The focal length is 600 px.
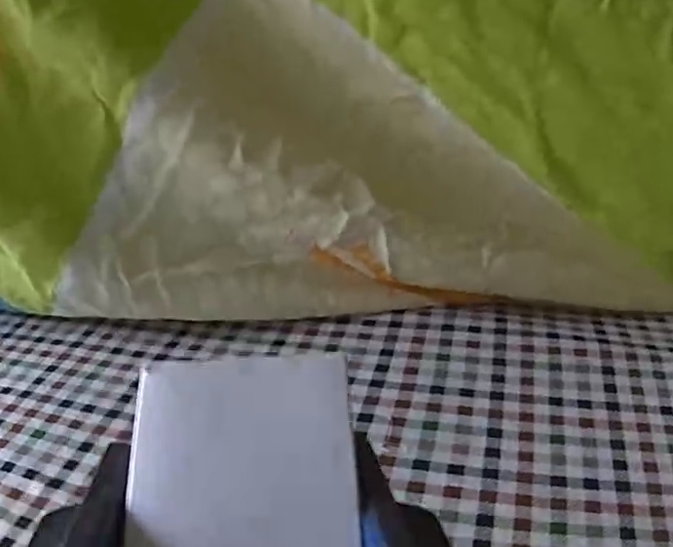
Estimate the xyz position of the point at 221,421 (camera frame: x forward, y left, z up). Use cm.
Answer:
(10.4, 2.0, -2.7)

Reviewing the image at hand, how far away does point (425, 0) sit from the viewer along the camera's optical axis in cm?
22.5

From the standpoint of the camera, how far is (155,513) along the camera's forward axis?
0.091 m

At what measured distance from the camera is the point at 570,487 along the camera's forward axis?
212 millimetres

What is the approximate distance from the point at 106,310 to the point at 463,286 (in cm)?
19.1

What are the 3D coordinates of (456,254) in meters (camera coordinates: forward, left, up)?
(0.299, -0.061, 0.010)

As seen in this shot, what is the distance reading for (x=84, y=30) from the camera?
9.68 inches

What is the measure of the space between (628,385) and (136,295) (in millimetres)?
254

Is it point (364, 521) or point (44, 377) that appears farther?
point (44, 377)

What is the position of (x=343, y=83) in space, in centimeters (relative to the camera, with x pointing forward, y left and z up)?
(26.2, -0.5, 8.6)

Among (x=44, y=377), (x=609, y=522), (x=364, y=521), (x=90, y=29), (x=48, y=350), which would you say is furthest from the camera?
(x=48, y=350)

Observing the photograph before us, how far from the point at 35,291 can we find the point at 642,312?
0.341 meters

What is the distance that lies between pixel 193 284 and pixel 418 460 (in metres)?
0.149

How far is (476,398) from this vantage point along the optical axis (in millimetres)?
263

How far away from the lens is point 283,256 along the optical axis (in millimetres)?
303

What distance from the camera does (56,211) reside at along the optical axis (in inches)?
11.28

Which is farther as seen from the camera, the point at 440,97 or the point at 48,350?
the point at 48,350

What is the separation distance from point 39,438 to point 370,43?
0.232 m

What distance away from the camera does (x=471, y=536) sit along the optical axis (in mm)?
194

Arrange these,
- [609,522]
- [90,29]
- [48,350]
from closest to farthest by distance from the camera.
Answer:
[609,522] < [90,29] < [48,350]

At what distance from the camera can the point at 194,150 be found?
0.906 feet

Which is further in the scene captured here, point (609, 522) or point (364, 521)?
point (609, 522)

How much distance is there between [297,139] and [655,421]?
0.211 metres
